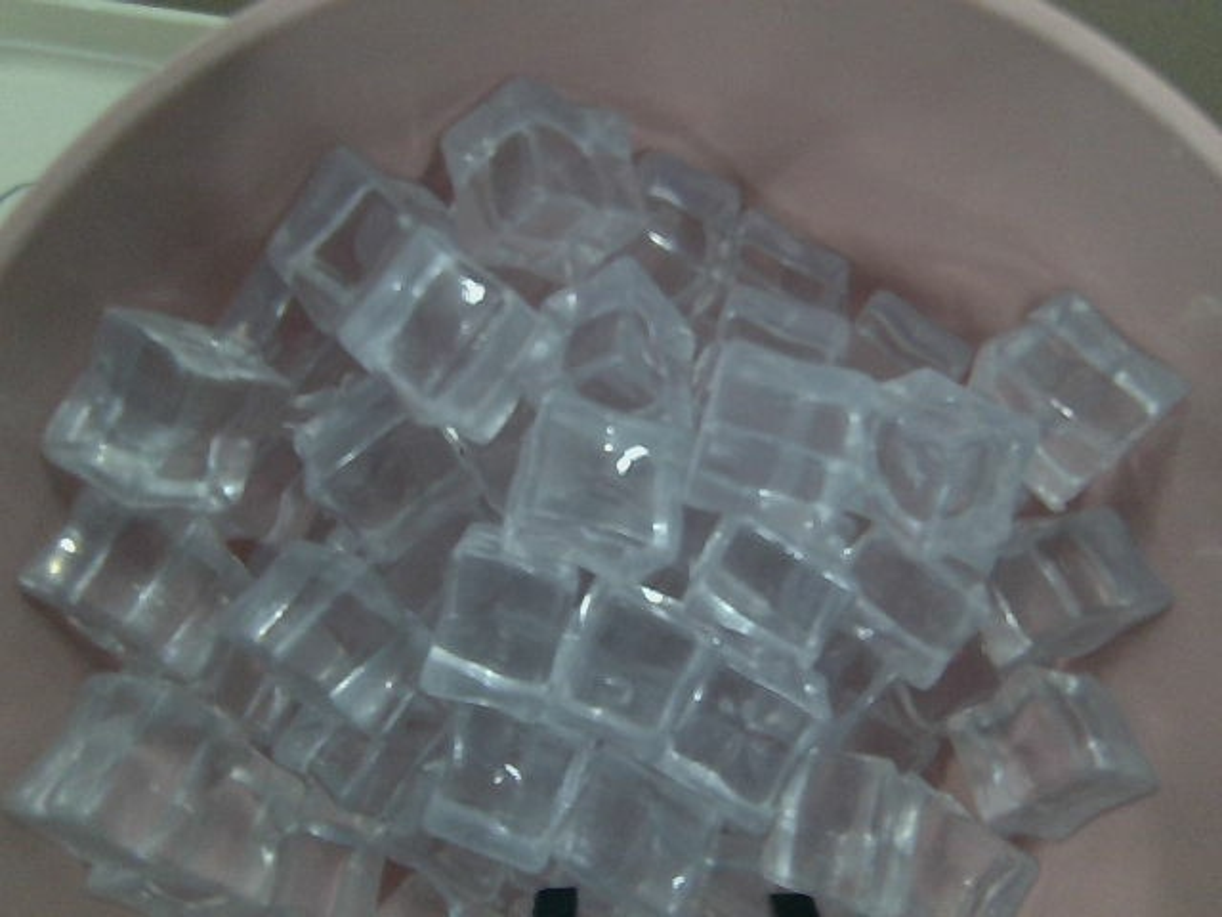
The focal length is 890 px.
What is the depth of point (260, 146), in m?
0.119
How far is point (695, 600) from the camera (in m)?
0.138
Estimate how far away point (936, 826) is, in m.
0.149
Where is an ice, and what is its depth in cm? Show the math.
Location: (1066, 371)
Opposite edges: (1004, 332), (1123, 451)
Size in pixels = √((1123 - 1004)² + (451 - 332)²) = 168 px
Actual size ≈ 2.6 cm
Distance from the camera = focal length · actual size / size in pixels = 890 · 2.6 / 168 = 13.8 cm
